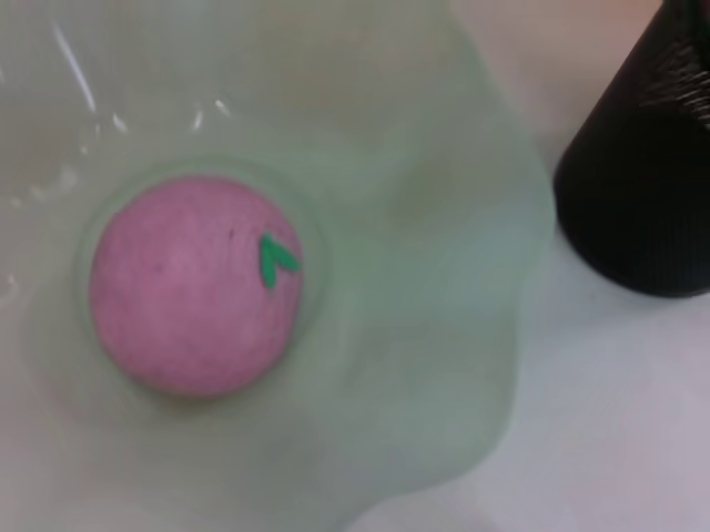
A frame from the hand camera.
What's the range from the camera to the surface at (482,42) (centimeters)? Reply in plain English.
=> The distance from the camera to the surface at (482,42) is 29.5 cm.
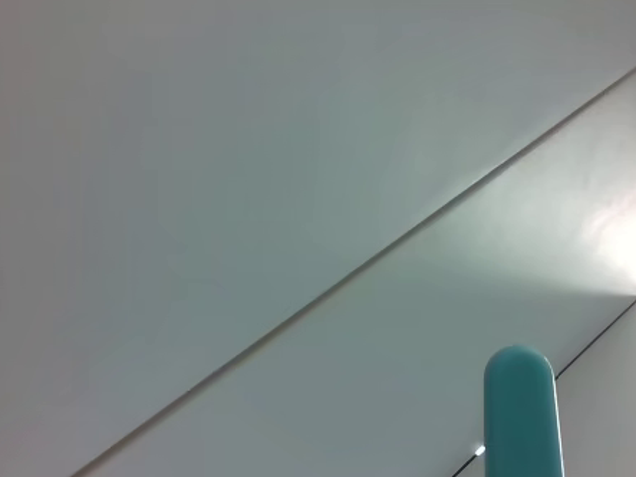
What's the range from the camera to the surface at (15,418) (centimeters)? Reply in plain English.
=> The distance from the camera to the surface at (15,418) is 40.9 cm.
